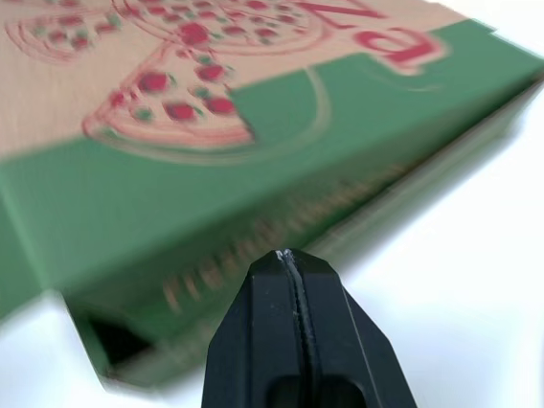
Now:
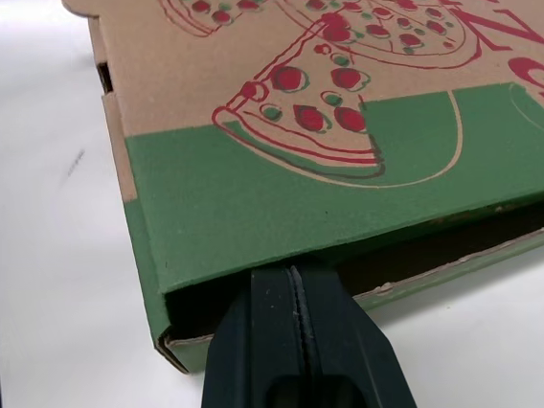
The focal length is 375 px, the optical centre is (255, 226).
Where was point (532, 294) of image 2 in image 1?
[455, 231]
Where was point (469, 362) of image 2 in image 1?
[418, 305]
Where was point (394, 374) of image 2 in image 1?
on the gripper
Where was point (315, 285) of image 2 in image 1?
on the gripper
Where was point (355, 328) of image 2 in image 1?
on the gripper
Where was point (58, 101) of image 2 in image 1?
out of view
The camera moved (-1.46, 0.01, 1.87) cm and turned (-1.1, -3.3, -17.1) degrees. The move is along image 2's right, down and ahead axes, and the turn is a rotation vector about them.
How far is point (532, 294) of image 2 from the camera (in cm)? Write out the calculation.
In image 1: (455, 231)
Lens distortion: small
Corrected for the turn = (455, 231) rotated by (1.1, 3.3, 17.1) degrees = (473, 288)
Parallax in x = 473 - 532 = -59 px
Pixels from centre = 473 - 255 = 218 px
Depth = (focal length × move right - pixels from centre × move ahead) / parallax = (375 × (-1.46) - 218 × 1.87) / (-59) = (-547.5 - 407.66) / (-59) = -955.16 / (-59) = 16.2 cm
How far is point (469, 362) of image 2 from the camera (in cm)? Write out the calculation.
In image 1: (418, 305)
Lens distortion: small
Corrected for the turn = (418, 305) rotated by (1.1, 3.3, 17.1) degrees = (413, 348)
Parallax in x = 413 - 469 = -56 px
Pixels from centre = 413 - 255 = 158 px
Depth = (focal length × move right - pixels from centre × move ahead) / parallax = (375 × (-1.46) - 158 × 1.87) / (-56) = (-547.5 - 295.46) / (-56) = -842.96 / (-56) = 15.1 cm
